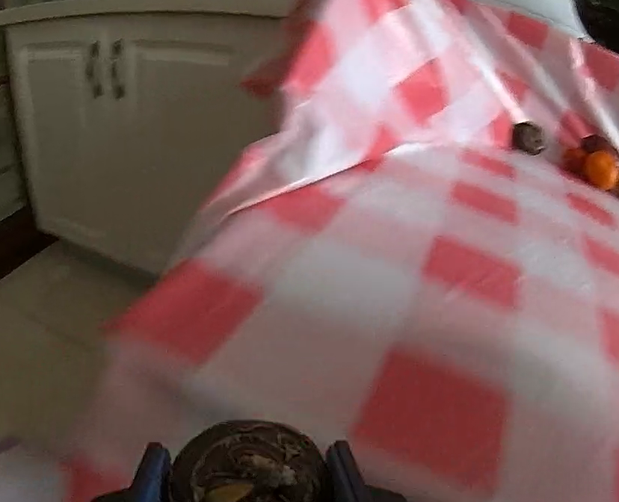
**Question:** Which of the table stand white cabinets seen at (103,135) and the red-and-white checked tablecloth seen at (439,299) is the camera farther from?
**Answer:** the table stand white cabinets

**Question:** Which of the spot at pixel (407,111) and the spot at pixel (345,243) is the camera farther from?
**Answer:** the spot at pixel (407,111)

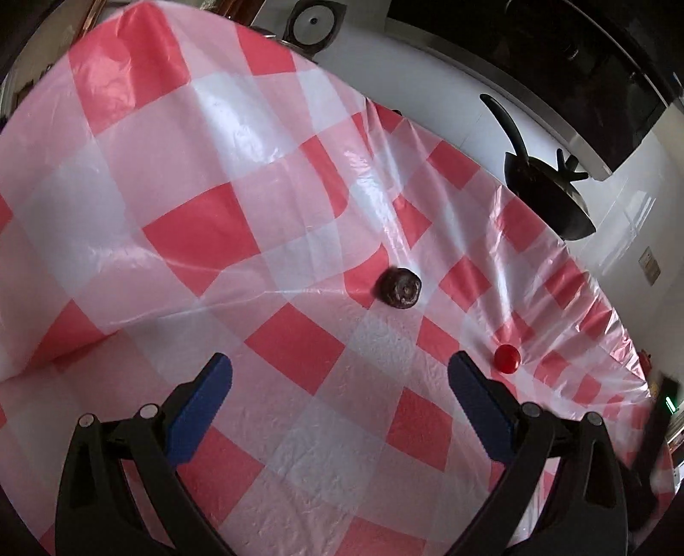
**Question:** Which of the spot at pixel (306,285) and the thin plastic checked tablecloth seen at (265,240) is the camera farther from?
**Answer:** the spot at pixel (306,285)

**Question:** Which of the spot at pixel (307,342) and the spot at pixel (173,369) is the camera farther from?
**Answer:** the spot at pixel (307,342)

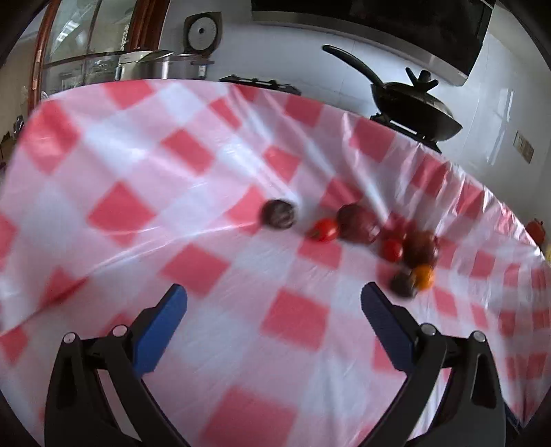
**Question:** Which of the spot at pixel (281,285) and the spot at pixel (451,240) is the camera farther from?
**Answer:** the spot at pixel (451,240)

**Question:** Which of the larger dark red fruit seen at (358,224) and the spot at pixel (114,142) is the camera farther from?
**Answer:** the larger dark red fruit seen at (358,224)

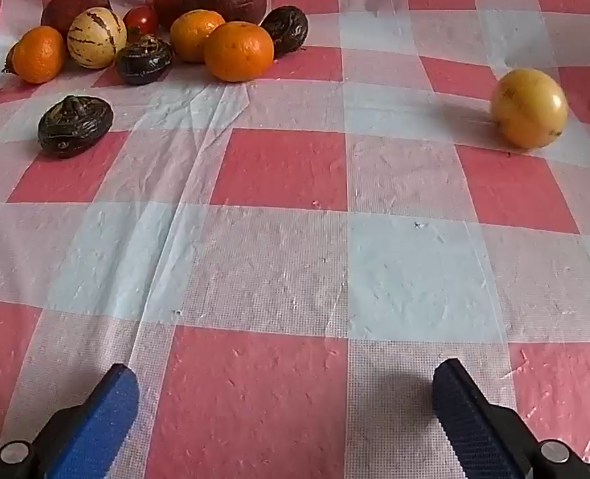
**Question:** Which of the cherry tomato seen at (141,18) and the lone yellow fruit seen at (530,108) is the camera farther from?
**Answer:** the cherry tomato

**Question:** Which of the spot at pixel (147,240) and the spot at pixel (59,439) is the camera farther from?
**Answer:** the spot at pixel (147,240)

